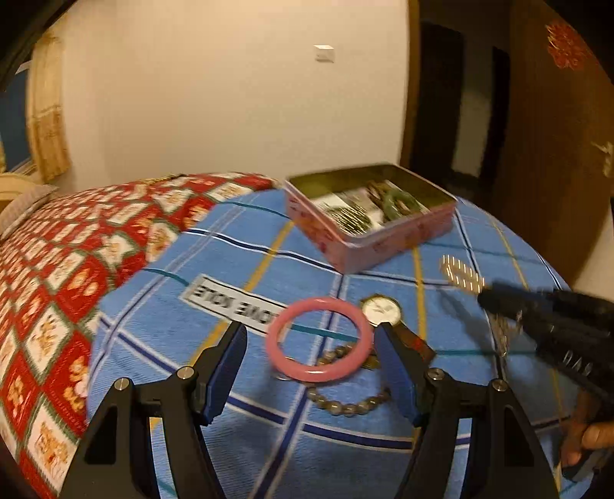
Seen from the camera, the spot at pixel (132, 315) lies at a depth of 6.1 inches.
Between the spot at pixel (393, 123) and the spot at pixel (238, 137), the distance is 35.4 inches.
The difference in camera distance, the spot at pixel (238, 137) minus the spot at pixel (316, 403), is 43.1 inches.
Measured point to point, the spot at pixel (132, 315) and the spot at pixel (316, 403) are 6.4 inches apart.
For the spot at pixel (393, 123) versus the spot at pixel (401, 231), closer to the camera is the spot at pixel (401, 231).
The spot at pixel (281, 301) has a depth from the camera of 7.9 inches.
The distance from the camera to the spot at pixel (454, 175) is 99.6 inches.
Measured point to point, the spot at pixel (454, 175) and the spot at pixel (281, 301) are 128.7 inches apart.
